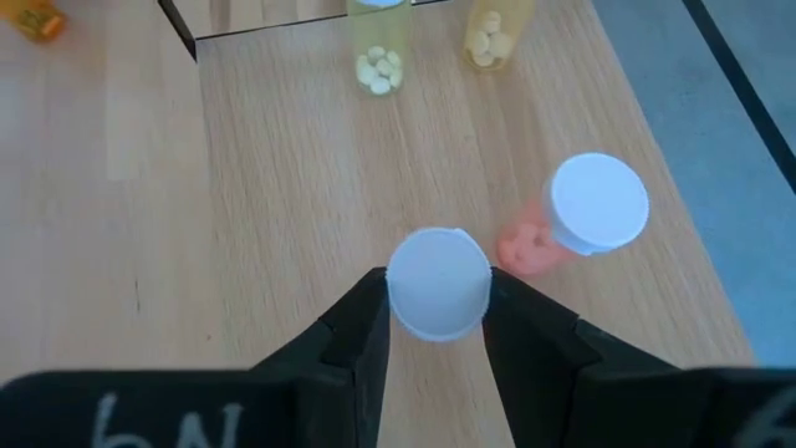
lens-to-white cap at 438,268 distance: 9.6 centimeters.
the yellow bottle at 499,41 depth estimate: 17.3 centimeters.
the white cap at 438,268 grasp width: 2.5 centimeters.
